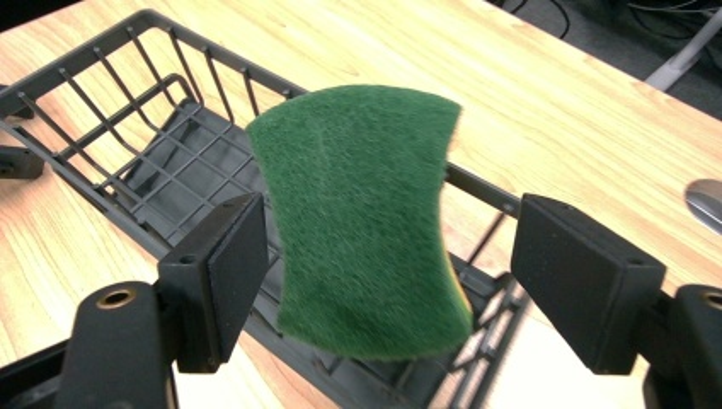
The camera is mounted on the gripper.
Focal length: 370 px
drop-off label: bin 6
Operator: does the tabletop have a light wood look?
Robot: Yes, the tabletop has a light wood grain look.
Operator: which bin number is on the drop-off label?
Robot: The label says bin 6.
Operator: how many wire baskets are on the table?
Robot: There is one wire basket.
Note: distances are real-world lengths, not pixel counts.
Operator: how far between the spot at column 693, row 196 and the spot at column 366, row 23
Robot: 30.2 cm
Operator: The spot at column 693, row 196 and the spot at column 266, row 26: which is further from the camera?
Robot: The spot at column 266, row 26
Operator: What is the depth value of the sponge @ column 361, row 222?
Robot: 12.8 cm
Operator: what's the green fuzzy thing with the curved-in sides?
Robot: A scrubbing sponge.
Operator: Report the point-to-point distance between the sponge @ column 361, row 222 and the spot at column 387, row 254.
Robot: 1.4 cm
